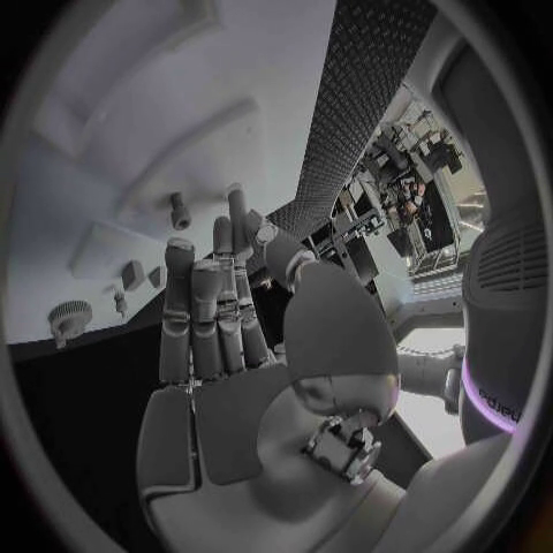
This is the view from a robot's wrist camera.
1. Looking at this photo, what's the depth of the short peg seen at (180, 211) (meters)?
0.087 m
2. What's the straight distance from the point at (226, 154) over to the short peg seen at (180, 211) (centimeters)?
4.4 cm
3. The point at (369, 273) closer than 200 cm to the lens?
Yes
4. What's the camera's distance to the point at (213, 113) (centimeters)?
6.4 cm
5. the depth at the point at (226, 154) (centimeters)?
9.2 cm
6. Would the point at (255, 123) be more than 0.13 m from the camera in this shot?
No
